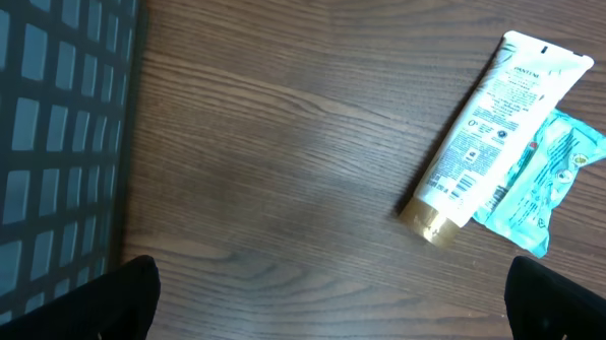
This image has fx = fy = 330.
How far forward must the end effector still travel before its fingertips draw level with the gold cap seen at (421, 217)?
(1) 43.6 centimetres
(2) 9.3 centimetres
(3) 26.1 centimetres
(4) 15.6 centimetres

(4)

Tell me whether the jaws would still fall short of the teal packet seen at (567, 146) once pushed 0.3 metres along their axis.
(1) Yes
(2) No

(2)

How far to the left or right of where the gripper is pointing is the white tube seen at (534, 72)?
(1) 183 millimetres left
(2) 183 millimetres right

(2)

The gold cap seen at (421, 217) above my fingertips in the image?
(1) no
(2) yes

(2)

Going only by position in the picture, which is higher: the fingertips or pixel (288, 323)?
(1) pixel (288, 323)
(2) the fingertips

(2)

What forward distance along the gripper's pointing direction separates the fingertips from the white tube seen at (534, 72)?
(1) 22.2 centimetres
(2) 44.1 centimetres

(1)

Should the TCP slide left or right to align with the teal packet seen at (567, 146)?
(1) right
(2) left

(1)

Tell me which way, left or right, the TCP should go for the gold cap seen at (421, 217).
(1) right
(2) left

(1)

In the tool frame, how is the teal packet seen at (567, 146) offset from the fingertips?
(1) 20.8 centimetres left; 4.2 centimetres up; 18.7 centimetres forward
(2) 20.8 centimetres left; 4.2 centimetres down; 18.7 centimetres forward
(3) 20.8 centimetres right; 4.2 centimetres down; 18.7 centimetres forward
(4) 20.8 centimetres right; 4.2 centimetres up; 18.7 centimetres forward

(3)

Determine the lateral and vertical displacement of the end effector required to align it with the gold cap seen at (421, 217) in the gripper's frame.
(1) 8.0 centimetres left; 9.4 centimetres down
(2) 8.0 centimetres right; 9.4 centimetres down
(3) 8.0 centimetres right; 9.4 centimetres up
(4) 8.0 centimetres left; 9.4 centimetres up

(2)

